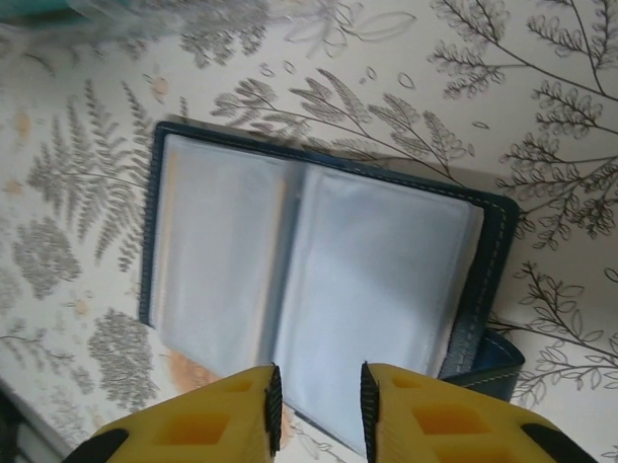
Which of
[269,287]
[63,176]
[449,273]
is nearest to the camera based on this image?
[449,273]

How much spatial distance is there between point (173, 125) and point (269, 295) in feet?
0.301

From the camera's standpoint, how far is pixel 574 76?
11.0cm

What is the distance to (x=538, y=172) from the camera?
4.61 inches

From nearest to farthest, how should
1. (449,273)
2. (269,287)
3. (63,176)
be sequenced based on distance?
(449,273) < (269,287) < (63,176)

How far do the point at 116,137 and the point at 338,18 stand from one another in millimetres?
133

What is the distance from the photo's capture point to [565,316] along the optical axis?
0.117 meters

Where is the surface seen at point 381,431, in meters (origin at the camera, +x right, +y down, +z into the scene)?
(0.013, 0.037, 0.072)

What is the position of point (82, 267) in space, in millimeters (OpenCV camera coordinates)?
(-134, 22, 236)

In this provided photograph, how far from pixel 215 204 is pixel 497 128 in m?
0.111

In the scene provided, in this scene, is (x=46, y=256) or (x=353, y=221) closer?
(x=353, y=221)

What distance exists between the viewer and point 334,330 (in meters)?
0.146

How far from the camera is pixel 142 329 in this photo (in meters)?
0.215

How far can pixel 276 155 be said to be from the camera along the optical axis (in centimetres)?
15.3

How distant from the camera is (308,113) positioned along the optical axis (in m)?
0.152

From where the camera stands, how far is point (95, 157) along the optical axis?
0.716 feet

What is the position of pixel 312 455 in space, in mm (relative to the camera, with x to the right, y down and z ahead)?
(2, 96, 168)

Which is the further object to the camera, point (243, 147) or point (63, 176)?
point (63, 176)

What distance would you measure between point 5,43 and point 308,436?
0.958 ft

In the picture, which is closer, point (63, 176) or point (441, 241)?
point (441, 241)

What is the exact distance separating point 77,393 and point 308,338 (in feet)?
0.623

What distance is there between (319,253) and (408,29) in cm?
8.2

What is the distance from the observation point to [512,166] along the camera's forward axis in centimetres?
12.0
